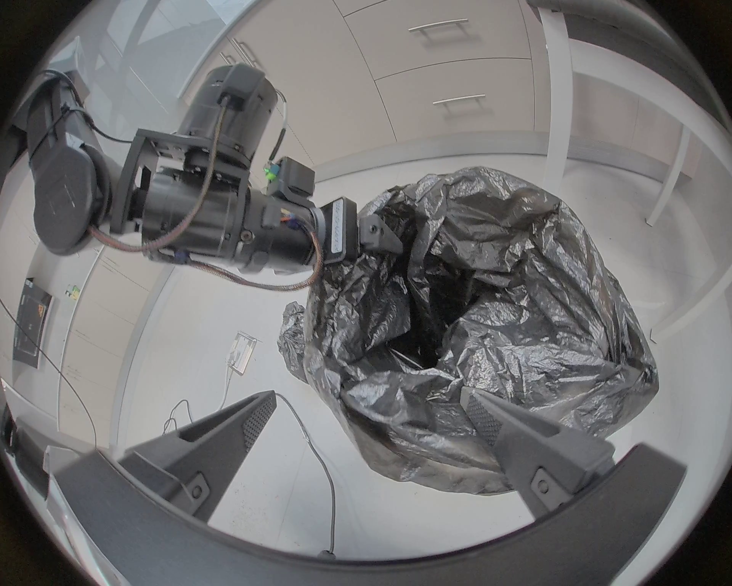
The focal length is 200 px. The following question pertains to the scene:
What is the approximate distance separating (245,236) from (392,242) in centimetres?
11.8

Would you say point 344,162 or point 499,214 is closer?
point 499,214

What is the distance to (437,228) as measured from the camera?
0.16m

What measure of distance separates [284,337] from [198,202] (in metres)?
0.33

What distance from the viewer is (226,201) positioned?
0.10m

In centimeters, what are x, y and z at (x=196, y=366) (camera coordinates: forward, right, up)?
(60.2, -66.9, -29.1)

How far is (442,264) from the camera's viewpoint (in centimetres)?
18.2

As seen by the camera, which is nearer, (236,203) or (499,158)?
(236,203)

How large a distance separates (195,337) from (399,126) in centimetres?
116.6

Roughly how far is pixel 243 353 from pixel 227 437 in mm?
593

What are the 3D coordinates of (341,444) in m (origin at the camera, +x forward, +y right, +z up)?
(0.313, -0.046, -0.283)

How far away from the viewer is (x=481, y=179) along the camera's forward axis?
135 millimetres

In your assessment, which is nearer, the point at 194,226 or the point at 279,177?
the point at 194,226

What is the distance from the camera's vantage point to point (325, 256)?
150mm

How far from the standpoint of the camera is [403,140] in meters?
0.57

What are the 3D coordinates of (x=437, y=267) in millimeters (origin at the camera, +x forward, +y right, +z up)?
(184, 69, 25)

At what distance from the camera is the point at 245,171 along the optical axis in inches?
4.00

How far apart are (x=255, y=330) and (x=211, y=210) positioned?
552 millimetres

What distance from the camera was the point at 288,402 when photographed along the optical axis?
395mm

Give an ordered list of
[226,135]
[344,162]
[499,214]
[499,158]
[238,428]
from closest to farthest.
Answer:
[238,428], [226,135], [499,214], [499,158], [344,162]

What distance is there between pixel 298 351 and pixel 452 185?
14.04 inches

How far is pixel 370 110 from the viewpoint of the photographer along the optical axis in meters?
0.50

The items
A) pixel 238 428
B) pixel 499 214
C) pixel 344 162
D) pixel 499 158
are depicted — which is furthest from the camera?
pixel 344 162
